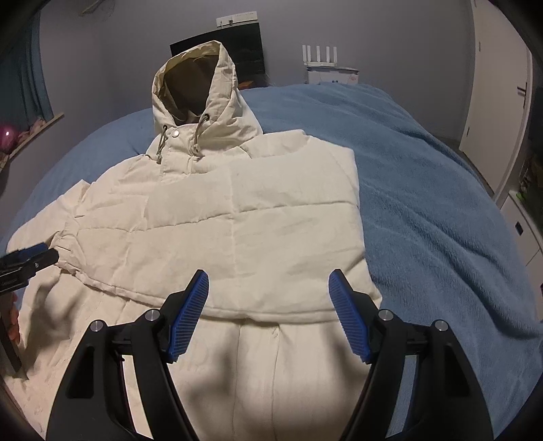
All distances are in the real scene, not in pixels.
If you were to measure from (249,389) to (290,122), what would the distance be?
0.456m

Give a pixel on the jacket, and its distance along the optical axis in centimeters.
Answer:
(237, 220), 21.6 centimeters

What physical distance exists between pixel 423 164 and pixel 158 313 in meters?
0.370

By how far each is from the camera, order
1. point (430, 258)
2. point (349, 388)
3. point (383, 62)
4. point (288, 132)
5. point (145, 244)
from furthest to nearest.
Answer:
point (383, 62) → point (288, 132) → point (145, 244) → point (430, 258) → point (349, 388)

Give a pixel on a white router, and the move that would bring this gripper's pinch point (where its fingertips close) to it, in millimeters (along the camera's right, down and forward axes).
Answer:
[320,64], offset (381, -1200, 1075)

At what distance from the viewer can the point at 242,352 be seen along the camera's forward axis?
0.469ft

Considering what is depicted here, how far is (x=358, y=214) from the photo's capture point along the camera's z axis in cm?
20.7

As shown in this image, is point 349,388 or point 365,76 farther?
point 365,76

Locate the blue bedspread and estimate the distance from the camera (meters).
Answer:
[424,203], 0.222 meters

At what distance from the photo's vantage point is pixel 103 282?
7.86 inches

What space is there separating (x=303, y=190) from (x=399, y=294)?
0.152 meters

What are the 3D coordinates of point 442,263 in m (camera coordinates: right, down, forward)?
(0.191, 0.046, 0.169)

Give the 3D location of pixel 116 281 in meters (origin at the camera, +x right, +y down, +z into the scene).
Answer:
(-0.183, 0.072, 0.196)

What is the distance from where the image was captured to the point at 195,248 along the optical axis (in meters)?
0.201

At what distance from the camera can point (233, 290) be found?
177mm

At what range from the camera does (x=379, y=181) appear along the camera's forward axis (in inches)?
10.31

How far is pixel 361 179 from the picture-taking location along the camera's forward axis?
0.886 ft

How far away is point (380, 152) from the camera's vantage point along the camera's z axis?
299mm

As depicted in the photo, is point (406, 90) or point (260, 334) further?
point (406, 90)

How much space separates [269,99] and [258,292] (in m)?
0.600
